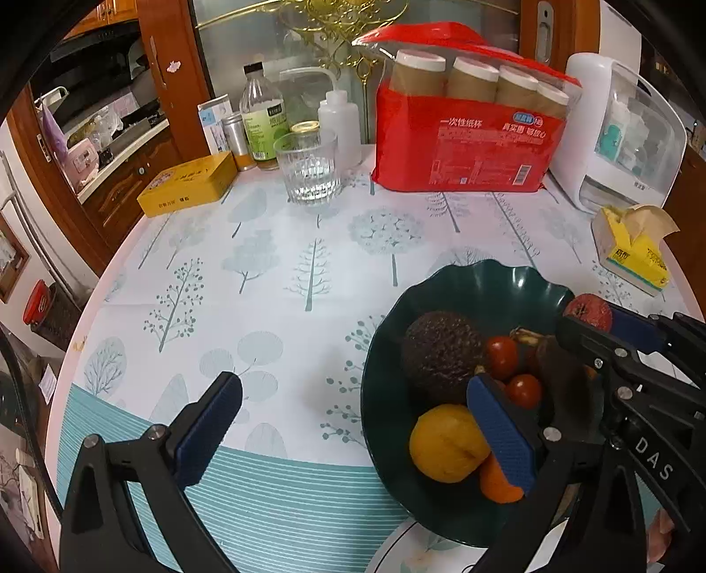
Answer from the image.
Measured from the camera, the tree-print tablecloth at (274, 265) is 28.5 centimetres away.
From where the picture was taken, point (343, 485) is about 15.9 centimetres away.
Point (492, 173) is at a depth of 31.3 centimetres.
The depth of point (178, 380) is 21.1 centimetres.
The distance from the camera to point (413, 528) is 13.5 centimetres.
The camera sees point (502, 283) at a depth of 22.5 centimetres.
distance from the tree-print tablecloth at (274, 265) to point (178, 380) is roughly 15.7 centimetres
